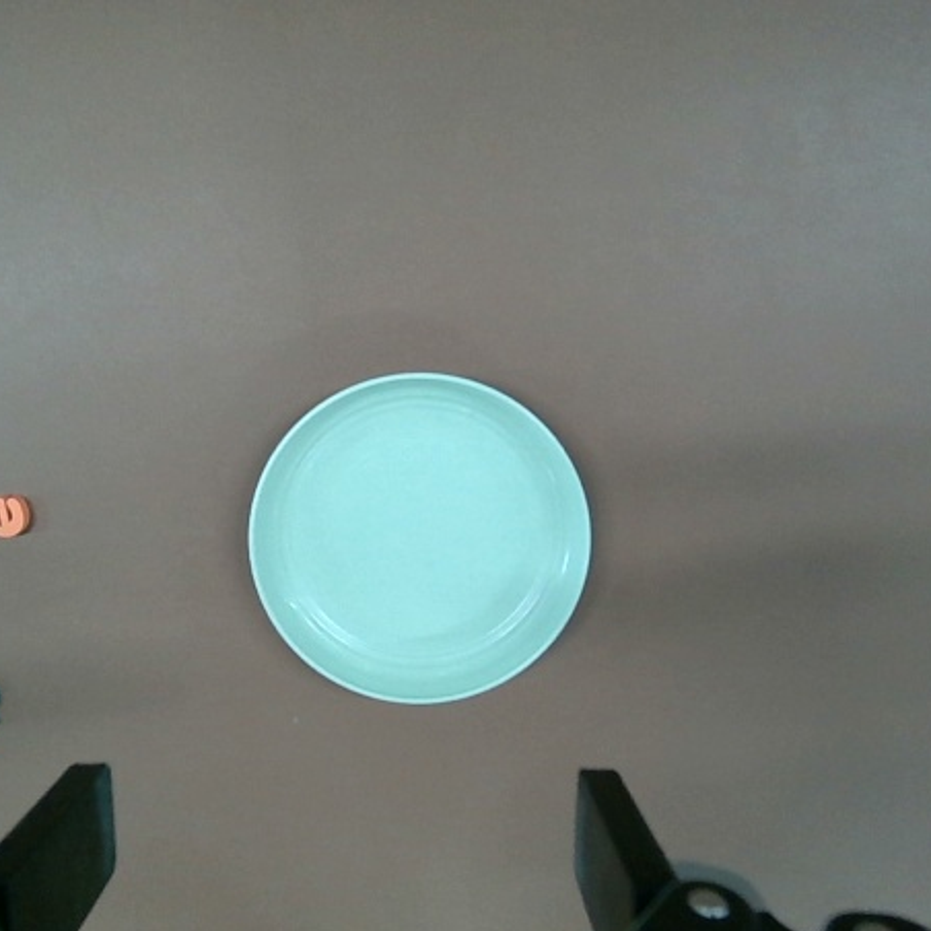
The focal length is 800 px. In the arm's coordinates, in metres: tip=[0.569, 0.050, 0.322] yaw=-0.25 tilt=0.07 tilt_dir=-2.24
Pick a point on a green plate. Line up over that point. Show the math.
Green plate: pixel (421, 530)
Where the gripper would land: (395, 502)
Gap right in the picture: about 0.015 m
Gap up in the picture: about -0.018 m
Picture right, in the arm's axes = (cos(yaw), sin(yaw)) = (cos(-0.25), sin(-0.25)) = (0.969, -0.247)
Picture up, in the arm's axes = (-sin(yaw), cos(yaw)) = (0.247, 0.969)
Move = gap right * picture right + gap up * picture up = 0.015 * (0.969, -0.247) + (-0.018) * (0.247, 0.969) = (0.010, -0.021) m
Target = tip + move = (0.569, 0.050) + (0.010, -0.021) = (0.579, 0.029) m
Distance to move = sqrt(0.010^2 + (-0.021)^2) = 0.023 m
Lined up already (within 0.02 m)? 0.023 >= 0.02, so no
